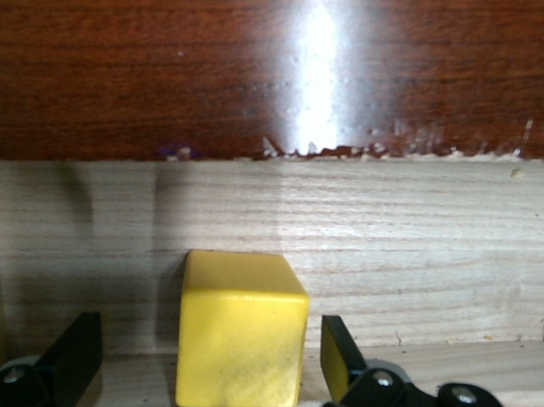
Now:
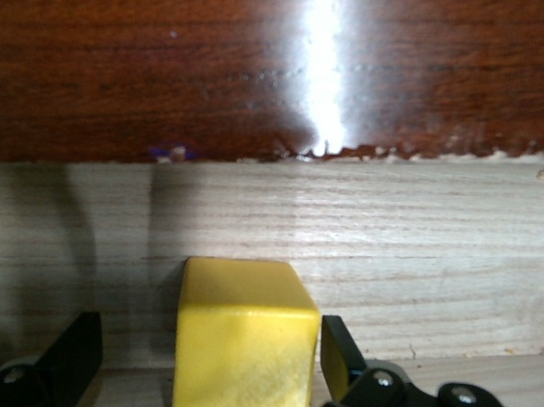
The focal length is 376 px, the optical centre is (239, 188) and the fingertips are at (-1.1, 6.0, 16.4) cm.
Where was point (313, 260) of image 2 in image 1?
[305, 253]
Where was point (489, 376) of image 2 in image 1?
[467, 360]
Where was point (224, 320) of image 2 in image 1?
[222, 304]
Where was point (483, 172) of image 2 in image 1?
[461, 171]
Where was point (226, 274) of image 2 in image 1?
[225, 264]
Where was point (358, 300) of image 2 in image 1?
[347, 290]
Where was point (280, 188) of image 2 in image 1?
[274, 186]
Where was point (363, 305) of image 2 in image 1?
[352, 295]
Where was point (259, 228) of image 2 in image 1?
[255, 223]
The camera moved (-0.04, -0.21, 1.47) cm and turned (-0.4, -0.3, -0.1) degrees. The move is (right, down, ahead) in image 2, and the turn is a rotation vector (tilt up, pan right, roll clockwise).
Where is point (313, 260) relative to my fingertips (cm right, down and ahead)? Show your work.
In image 1: (305, 253)
Lens distortion: small
Corrected for the turn = (305, 253) rotated by (0.4, 0.3, 0.1) degrees = (307, 250)
Shift in y = 250 - 260 = -10 px
Pixels from centre = 250 - 188 = 62 px
Depth = (focal length * move down - pixels from centre * move ahead) / shift = (376 * (-0.21) - 62 * 1.47) / (-10) = (-78.96 - 91.14) / (-10) = -170.1 / (-10) = 17.0 cm
Right of the camera = (x - centre x) * depth / focal length = (313 - 239) * 17.0 / 376 = 3.3 cm
Down from the camera = (y - centre y) * depth / focal length = (260 - 188) * 17.0 / 376 = 3.3 cm
Offset = (right, down, depth) - fingertips = (3.3, 3.3, 17.0) - (-1.1, 6.0, 16.4) = (4.4, -2.7, 0.6) cm
Between the fingers? no
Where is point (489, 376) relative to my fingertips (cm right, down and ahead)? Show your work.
In image 1: (467, 360)
Lens distortion: small
Corrected for the turn = (467, 360) rotated by (0.4, 0.3, 0.1) degrees = (469, 358)
Shift in x = 469 - 489 = -20 px
Pixels from centre = 469 - 239 = 230 px
Depth = (focal length * move right - pixels from centre * move ahead) / shift = (376 * (-0.04) - 230 * 1.47) / (-20) = (-15.04 - 338.1) / (-20) = -353.14 / (-20) = 17.7 cm
Right of the camera ≈ 11.9 cm
Down from the camera ≈ 9.1 cm
Offset = (right, down, depth) - fingertips = (11.9, 9.1, 17.7) - (-1.1, 6.0, 16.4) = (13.0, 3.1, 1.3) cm
Between the fingers? no
